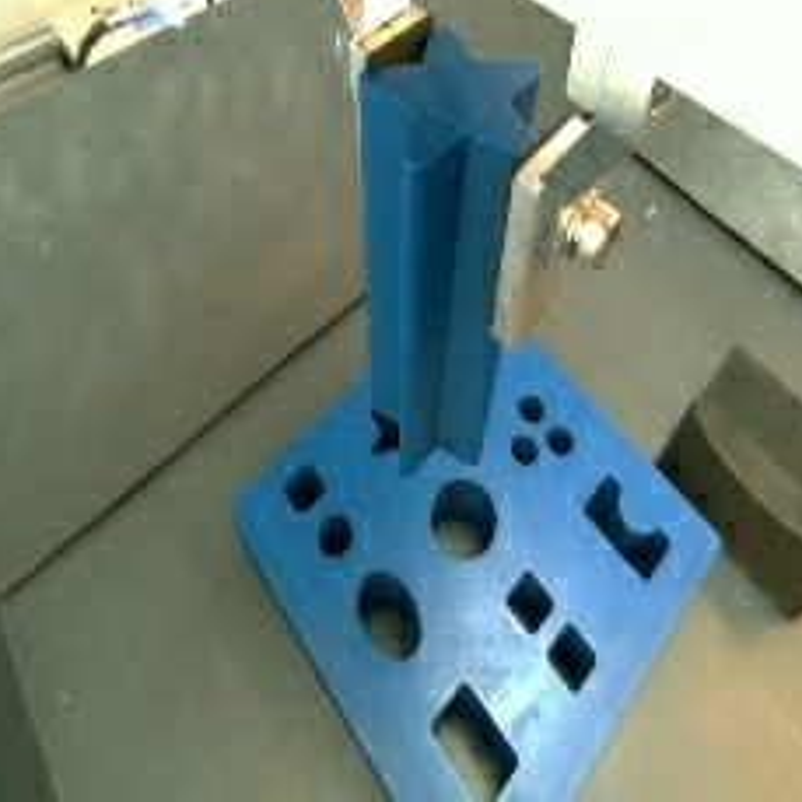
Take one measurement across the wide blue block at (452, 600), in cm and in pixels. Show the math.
True size ≈ 22.5 cm
Edges: (341, 704), (626, 439)
Size in the image = √((626 − 341)² + (704 − 439)²) = 389 px
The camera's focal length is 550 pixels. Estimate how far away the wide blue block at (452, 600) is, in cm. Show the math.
Distance = focal length × true size ÷ size in the image = 550 × 22.5 ÷ 389 = 31.8 cm
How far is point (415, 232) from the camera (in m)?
0.117
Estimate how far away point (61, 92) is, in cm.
35.4
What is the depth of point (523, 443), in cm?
38.2
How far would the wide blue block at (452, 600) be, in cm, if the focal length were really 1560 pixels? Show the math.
Distance = focal length × true size ÷ size in the image = 1560 × 22.5 ÷ 389 = 90.2 cm
